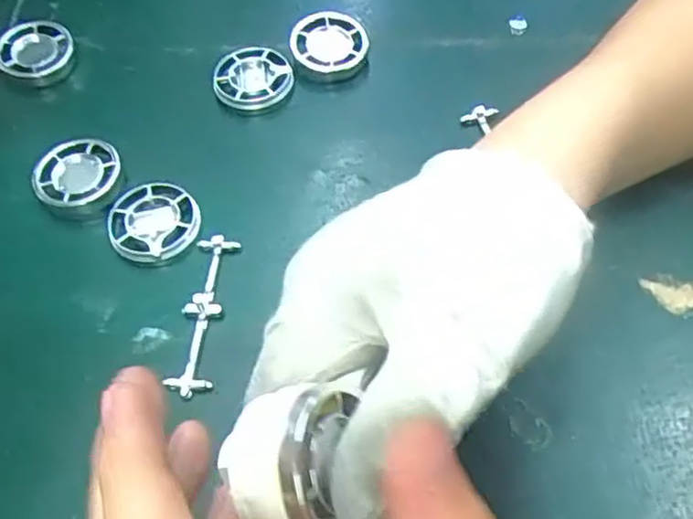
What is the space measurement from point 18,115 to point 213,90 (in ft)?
0.325

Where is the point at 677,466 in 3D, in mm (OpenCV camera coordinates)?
(116, 73, 250)

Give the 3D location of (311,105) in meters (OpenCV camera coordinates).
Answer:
(-0.018, -0.077, 0.353)

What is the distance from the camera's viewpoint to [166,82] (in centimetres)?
37.5

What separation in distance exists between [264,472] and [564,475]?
0.133 meters

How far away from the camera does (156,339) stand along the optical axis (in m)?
0.285

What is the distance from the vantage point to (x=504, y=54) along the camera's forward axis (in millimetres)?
374

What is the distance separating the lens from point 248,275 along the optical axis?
300mm

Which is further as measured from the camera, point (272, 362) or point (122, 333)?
point (122, 333)

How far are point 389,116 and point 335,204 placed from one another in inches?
2.46

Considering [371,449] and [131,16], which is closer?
[371,449]

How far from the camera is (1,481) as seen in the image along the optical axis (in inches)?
10.45

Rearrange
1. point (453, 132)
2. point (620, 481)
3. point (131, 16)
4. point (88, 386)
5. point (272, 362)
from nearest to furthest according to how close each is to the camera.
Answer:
point (272, 362), point (620, 481), point (88, 386), point (453, 132), point (131, 16)

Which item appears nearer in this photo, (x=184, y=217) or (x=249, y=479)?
(x=249, y=479)

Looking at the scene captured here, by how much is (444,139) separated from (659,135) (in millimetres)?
108

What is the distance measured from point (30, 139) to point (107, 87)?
0.168ft

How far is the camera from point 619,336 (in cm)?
27.5

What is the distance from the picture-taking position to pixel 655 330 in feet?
0.911

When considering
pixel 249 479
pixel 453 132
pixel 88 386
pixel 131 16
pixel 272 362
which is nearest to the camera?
pixel 249 479

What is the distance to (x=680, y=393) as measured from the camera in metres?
0.263

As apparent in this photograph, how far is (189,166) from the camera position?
1.104 feet

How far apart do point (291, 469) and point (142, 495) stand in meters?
0.037

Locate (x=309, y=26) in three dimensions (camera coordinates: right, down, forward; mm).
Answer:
(-19, -120, 367)
